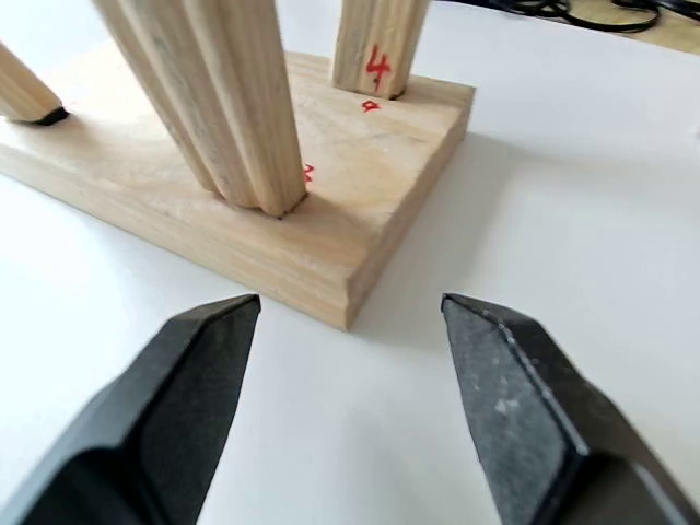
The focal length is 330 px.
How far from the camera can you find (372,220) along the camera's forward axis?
12.3 centimetres

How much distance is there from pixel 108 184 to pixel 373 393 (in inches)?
5.61

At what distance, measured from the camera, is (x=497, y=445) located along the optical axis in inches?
2.66

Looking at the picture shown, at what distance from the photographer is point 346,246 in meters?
0.115

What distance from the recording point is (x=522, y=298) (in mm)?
129

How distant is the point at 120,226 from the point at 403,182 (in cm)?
13.6

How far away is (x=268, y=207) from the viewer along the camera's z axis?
0.123 m

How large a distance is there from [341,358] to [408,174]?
0.080 m

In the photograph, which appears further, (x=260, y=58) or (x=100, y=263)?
(x=100, y=263)

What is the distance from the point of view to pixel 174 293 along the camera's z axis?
13.8 cm

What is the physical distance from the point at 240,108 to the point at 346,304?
67mm

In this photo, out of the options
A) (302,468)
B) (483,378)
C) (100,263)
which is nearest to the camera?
(483,378)

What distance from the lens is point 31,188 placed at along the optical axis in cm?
18.5

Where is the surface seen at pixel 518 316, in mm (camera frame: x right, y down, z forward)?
(36, 8, 71)

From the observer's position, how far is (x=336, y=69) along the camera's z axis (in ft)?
0.607

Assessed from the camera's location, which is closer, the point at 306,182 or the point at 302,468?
the point at 302,468

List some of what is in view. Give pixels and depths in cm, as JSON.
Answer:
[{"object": "legs", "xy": [220, 88], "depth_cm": 9.1}]

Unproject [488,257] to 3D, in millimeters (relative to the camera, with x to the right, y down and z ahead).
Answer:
(59, -10, 141)
